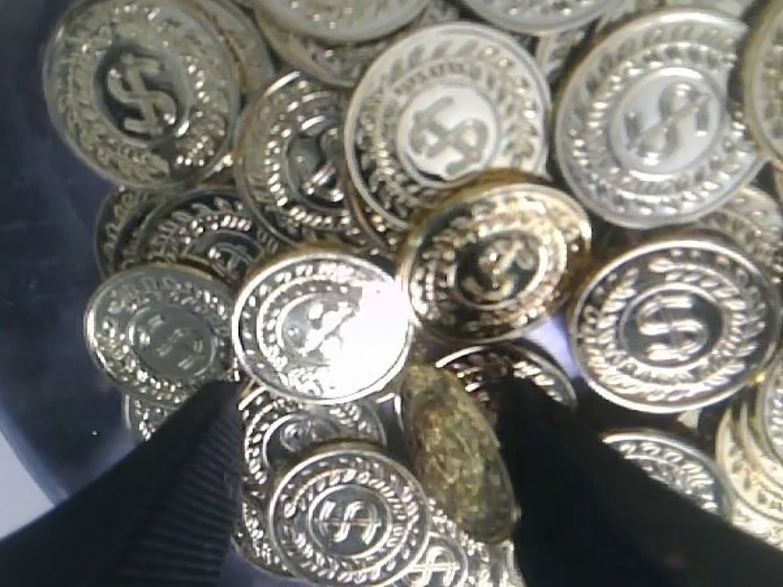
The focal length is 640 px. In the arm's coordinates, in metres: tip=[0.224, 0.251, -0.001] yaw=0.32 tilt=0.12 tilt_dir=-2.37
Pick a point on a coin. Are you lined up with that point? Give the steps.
Coin: at (141, 86)
Spot straight below the gripper: (375, 409)
Offset right in the image: about -0.042 m
Offset up in the image: about 0.059 m
Image right, in the arm's axes = (cos(yaw), sin(yaw)) = (cos(0.32), sin(0.32)) = (0.949, 0.315)
Image up, in the arm's axes = (-sin(yaw), cos(yaw)) = (-0.315, 0.949)
Move = offset right * image right + offset up * image up = -0.042 * (0.949, 0.315) + 0.059 * (-0.315, 0.949) = (-0.058, 0.043) m
Goal = tip + move = (0.224, 0.251) + (-0.058, 0.043) = (0.166, 0.294) m
Distance to move = sqrt((-0.058)^2 + 0.043^2) = 0.072 m
Lined up (within 0.02 m)? 0.072 >= 0.02, so no
